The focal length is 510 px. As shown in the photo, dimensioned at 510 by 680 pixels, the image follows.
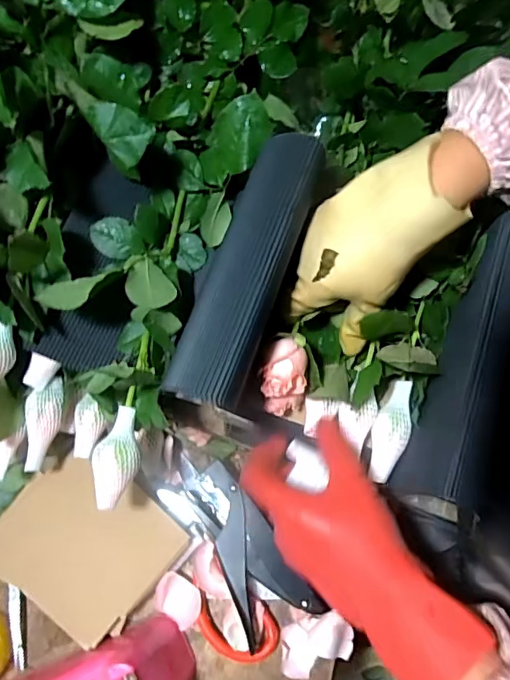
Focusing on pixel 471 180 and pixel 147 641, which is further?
pixel 147 641

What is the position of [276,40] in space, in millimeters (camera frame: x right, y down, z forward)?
(20, -281, 475)

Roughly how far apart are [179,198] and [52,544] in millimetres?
334

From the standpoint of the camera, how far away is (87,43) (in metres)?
0.448

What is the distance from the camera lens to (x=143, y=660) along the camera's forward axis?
0.387 meters

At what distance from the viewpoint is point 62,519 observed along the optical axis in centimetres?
46.8

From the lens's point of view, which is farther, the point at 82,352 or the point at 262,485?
the point at 82,352

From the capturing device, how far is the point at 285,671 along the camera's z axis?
1.400 feet

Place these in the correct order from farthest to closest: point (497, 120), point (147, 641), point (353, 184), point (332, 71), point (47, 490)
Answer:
point (332, 71) > point (47, 490) > point (147, 641) > point (353, 184) > point (497, 120)

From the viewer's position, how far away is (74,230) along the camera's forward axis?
0.461 m

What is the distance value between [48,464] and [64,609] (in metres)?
0.126

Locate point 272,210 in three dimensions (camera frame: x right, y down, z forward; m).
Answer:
(0.013, -0.093, 0.363)

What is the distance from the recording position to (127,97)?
43.5 centimetres

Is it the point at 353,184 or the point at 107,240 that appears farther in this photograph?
the point at 107,240

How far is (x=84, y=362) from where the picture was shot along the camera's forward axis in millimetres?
428

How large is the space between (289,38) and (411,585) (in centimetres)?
46.8

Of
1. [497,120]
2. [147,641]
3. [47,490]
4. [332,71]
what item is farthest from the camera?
[332,71]

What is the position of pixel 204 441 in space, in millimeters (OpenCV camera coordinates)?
(-48, 96, 482)

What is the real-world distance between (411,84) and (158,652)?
53.0cm

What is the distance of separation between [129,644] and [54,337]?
258 millimetres

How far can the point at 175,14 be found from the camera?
49.8 cm

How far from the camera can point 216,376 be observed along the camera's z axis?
0.326 m

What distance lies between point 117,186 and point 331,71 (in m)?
0.262
